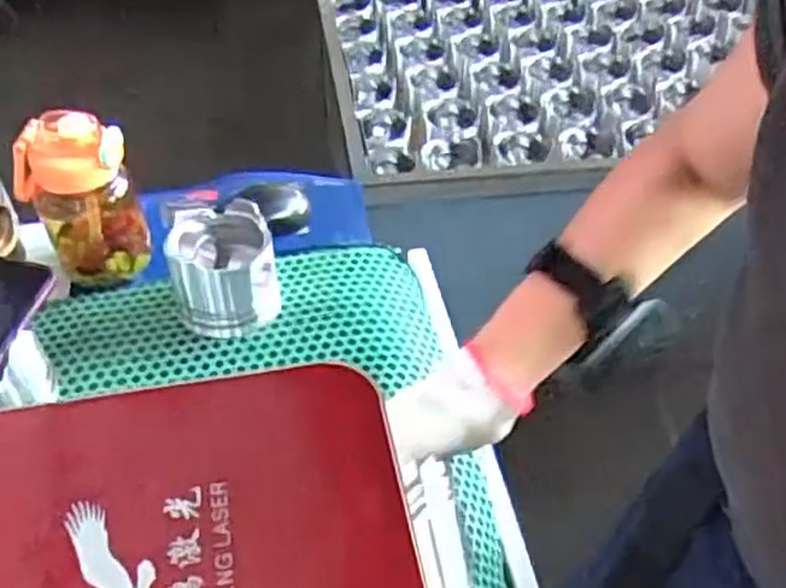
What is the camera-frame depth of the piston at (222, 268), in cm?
73.2
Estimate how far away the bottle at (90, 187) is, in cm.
74.5
